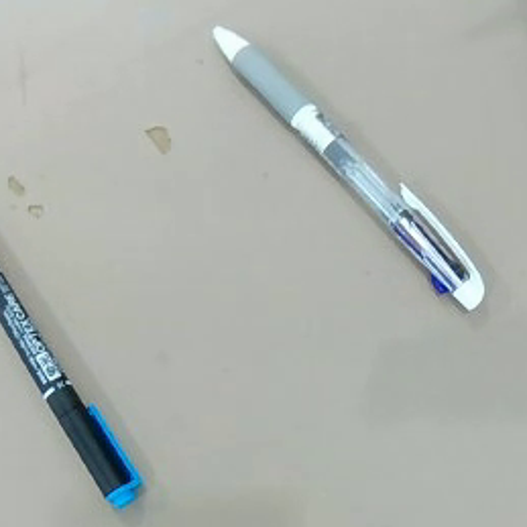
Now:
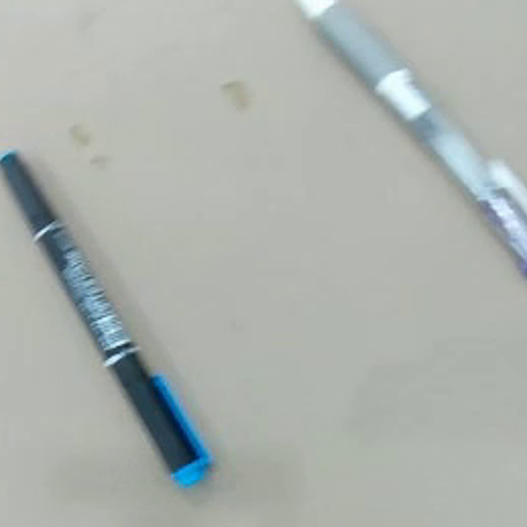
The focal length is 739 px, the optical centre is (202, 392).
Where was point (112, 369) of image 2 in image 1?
[48, 401]
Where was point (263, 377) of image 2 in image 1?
[189, 403]
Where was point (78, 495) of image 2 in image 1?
[23, 521]
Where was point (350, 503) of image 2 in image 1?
[277, 518]
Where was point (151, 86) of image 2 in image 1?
[80, 135]
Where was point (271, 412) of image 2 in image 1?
[198, 435]
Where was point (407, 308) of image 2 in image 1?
[324, 330]
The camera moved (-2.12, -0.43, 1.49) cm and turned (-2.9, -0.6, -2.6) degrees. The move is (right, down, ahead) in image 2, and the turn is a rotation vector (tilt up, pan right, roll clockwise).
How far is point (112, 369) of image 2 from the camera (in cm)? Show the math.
Match in image 1: (48, 401)
Lens distortion: small
Corrected for the turn = (48, 401) rotated by (2.9, 0.6, 2.6) degrees = (57, 357)
Shift in x = 57 - 112 = -55 px
Pixels from centre = 57 - 202 = -145 px
Depth = (focal length · move right - pixels from centre · move ahead) / shift = (739 · (-2.12) - (-145) · 1.49) / (-55) = (-1566.68 - (-216.05)) / (-55) = -1350.63 / (-55) = 24.6 cm
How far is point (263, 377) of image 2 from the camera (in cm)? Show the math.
Match in image 1: (189, 403)
Lens distortion: small
Corrected for the turn = (189, 403) rotated by (2.9, 0.6, 2.6) degrees = (197, 365)
Shift in x = 197 - 263 = -66 px
Pixels from centre = 197 - 202 = -5 px
Depth = (focal length · move right - pixels from centre · move ahead) / shift = (739 · (-2.12) - (-5) · 1.49) / (-66) = (-1566.68 - (-7.45)) / (-66) = -1559.23 / (-66) = 23.6 cm
